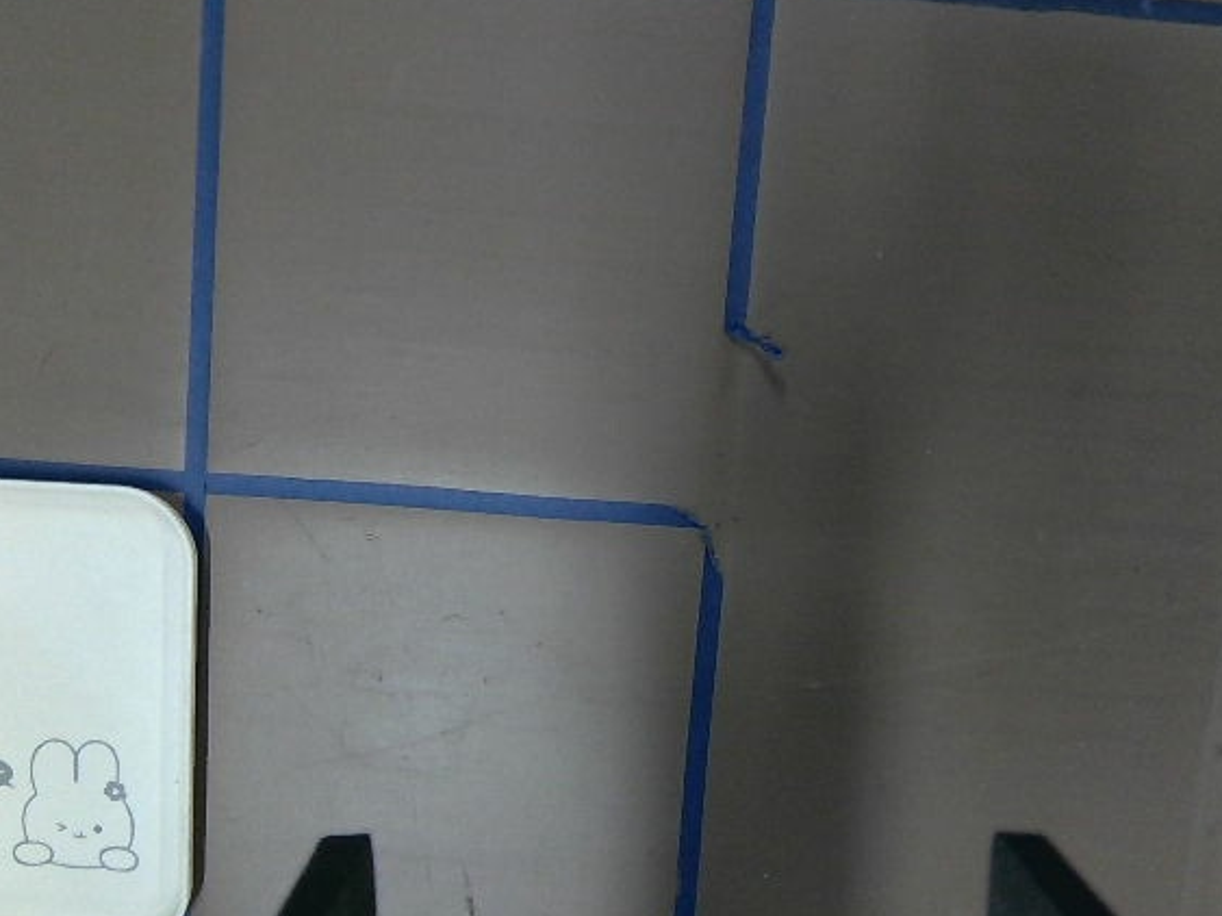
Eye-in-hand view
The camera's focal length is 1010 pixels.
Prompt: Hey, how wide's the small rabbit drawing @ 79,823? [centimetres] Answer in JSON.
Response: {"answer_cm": 4.8}

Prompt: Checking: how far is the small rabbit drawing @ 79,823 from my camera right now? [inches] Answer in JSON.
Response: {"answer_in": 18.8}

